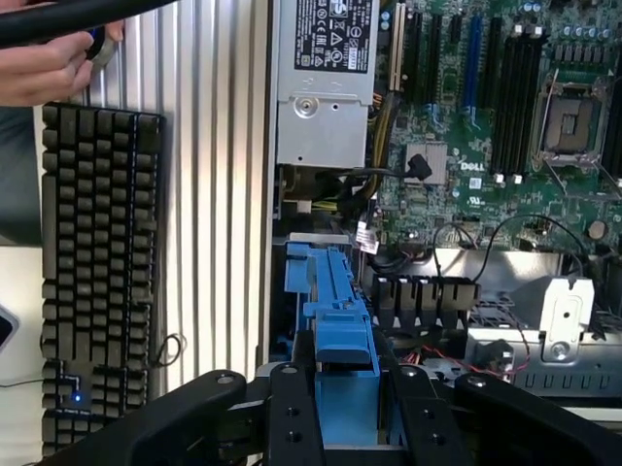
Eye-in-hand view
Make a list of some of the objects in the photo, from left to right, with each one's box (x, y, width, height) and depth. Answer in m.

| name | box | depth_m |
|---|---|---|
| black keyboard | [42, 104, 121, 352] | 0.407 |
| silver power supply | [277, 0, 102, 168] | 0.259 |
| green motherboard | [377, 0, 245, 250] | 0.408 |
| black RAM slot | [403, 12, 20, 92] | 0.398 |
| black cable connector | [406, 153, 26, 29] | 0.359 |
| black RAM slot | [424, 15, 18, 89] | 0.391 |
| black RAM slot | [479, 17, 23, 92] | 0.402 |
| black RAM slot | [490, 38, 26, 136] | 0.404 |
| silver metal bracket | [512, 277, 82, 86] | 0.366 |
| black RAM slot | [513, 39, 30, 138] | 0.395 |
| silver metal bracket | [543, 153, 79, 48] | 0.413 |

